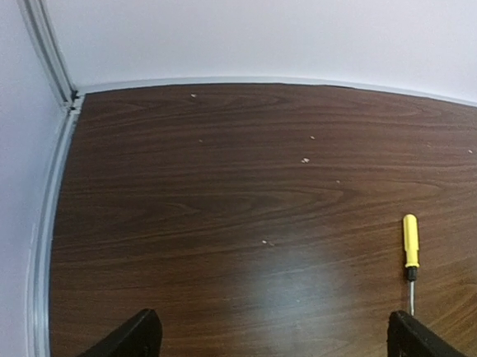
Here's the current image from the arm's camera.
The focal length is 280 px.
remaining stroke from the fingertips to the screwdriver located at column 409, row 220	253 millimetres.
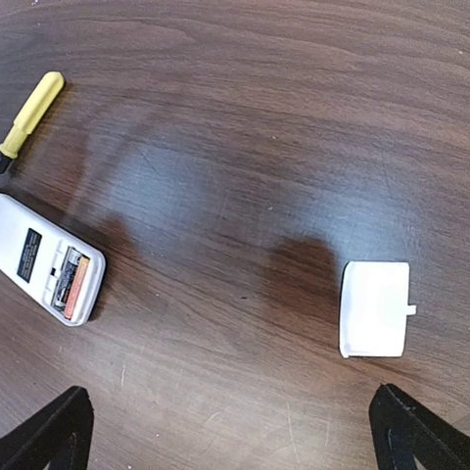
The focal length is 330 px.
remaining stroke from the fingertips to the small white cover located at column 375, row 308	63 millimetres.
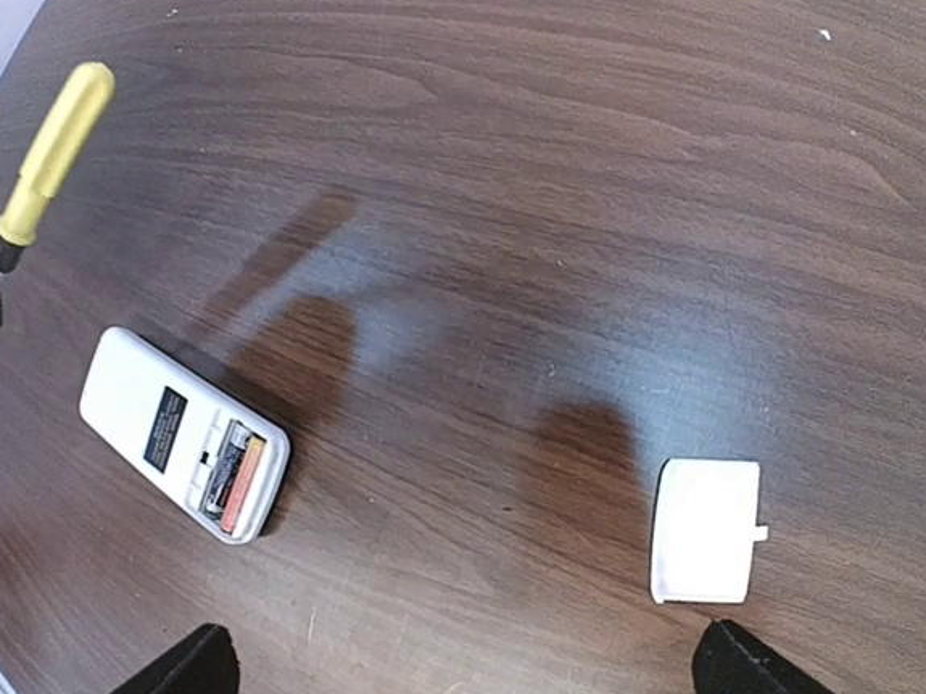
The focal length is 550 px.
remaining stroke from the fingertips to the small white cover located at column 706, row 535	66 millimetres.
